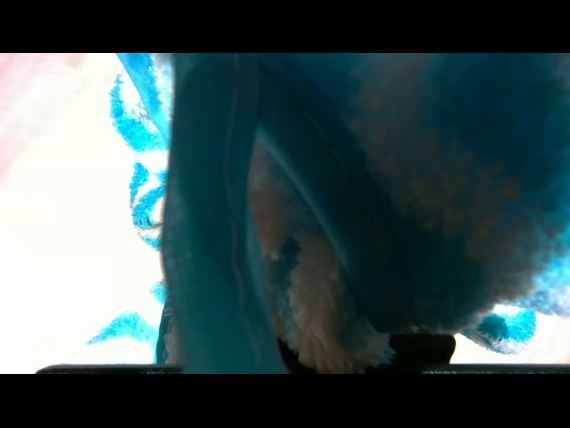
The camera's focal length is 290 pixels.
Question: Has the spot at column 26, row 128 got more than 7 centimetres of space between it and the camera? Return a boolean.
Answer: True

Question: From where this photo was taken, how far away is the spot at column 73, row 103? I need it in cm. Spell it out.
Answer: Fourteen centimetres.

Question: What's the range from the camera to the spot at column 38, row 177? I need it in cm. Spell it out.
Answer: Fourteen centimetres.

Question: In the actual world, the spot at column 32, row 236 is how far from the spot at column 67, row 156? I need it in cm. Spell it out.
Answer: Four centimetres.

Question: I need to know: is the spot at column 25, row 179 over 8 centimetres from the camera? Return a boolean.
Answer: True

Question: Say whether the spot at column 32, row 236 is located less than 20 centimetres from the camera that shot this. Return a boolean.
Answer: True

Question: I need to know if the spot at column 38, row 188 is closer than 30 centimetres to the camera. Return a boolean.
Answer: True

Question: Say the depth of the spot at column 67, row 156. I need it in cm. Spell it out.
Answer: Fourteen centimetres.

